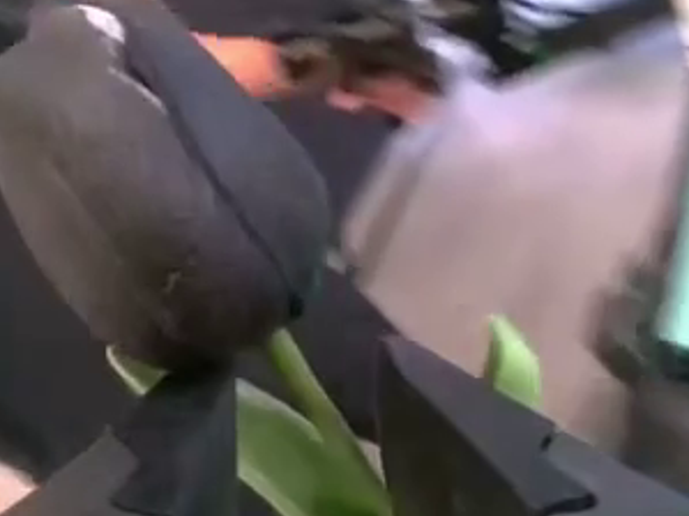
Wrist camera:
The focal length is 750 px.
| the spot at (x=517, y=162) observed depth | 8ft |
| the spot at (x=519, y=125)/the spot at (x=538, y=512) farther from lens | The spot at (x=519, y=125) |
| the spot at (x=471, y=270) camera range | 8ft |
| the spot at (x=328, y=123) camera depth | 9ft |
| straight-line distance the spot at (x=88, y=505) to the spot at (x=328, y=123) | 9ft |
